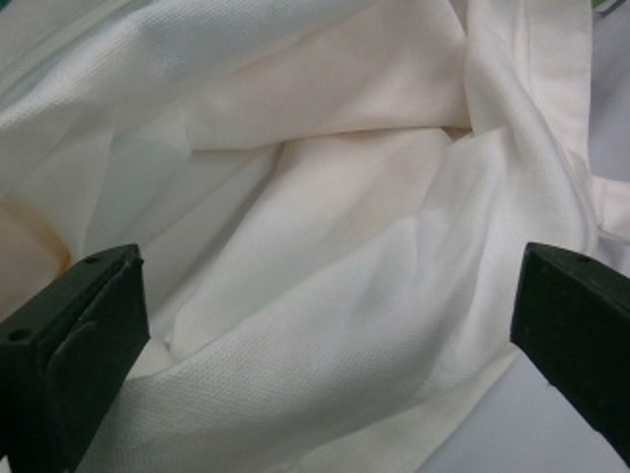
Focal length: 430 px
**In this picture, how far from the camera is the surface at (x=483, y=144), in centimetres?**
Its depth is about 16 cm.

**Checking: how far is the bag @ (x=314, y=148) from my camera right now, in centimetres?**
It's roughly 21 cm from the lens.

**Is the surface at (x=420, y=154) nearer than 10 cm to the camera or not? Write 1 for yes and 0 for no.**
0

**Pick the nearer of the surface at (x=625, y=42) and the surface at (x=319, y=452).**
The surface at (x=319, y=452) is closer to the camera.

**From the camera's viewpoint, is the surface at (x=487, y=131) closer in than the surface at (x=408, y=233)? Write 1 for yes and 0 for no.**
0

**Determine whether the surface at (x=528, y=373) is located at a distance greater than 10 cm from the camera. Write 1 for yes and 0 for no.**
1

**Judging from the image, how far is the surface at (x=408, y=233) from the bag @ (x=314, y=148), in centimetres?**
Around 9 cm.

